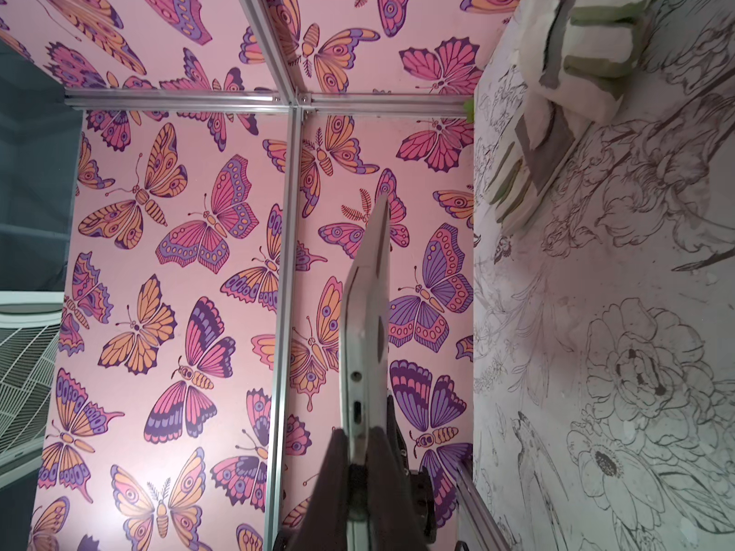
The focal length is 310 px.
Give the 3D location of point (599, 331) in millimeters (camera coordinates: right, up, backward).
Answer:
(199, -45, -275)

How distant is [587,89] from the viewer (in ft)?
0.894

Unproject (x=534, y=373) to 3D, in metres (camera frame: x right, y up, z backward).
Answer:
(0.198, -0.108, -0.379)

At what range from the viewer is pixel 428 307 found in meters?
0.695

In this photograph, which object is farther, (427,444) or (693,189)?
(427,444)

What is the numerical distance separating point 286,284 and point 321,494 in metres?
0.626

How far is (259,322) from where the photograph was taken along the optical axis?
0.698 m

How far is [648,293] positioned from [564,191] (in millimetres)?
138

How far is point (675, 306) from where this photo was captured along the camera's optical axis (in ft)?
0.685

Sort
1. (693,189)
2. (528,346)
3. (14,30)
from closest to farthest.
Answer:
(693,189), (528,346), (14,30)

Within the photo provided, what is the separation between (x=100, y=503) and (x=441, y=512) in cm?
75.0

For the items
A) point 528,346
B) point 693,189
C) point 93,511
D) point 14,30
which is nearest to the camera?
point 693,189

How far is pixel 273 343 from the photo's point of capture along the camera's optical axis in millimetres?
693

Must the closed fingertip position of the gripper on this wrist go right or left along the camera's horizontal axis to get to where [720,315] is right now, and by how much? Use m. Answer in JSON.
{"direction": "right", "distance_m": 0.203}

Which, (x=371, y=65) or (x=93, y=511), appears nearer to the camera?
(x=371, y=65)

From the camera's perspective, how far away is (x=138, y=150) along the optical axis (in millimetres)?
730

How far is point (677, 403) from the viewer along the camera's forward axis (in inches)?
8.15

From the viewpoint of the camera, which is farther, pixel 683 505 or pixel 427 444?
pixel 427 444

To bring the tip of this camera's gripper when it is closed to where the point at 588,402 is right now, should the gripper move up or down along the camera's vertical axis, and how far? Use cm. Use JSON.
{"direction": "down", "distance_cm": 5.7}

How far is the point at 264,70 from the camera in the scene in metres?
0.638

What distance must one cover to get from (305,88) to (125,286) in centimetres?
60.3

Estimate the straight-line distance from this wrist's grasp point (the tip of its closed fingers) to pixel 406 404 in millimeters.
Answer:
628

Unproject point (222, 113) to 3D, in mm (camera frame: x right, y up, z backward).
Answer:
(-354, 367, -733)

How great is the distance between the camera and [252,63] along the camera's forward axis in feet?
2.031

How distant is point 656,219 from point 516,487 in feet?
1.149

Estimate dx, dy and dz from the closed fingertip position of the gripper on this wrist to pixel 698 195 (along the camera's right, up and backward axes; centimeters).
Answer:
(20.5, 9.5, -10.0)

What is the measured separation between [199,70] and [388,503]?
2.703 feet
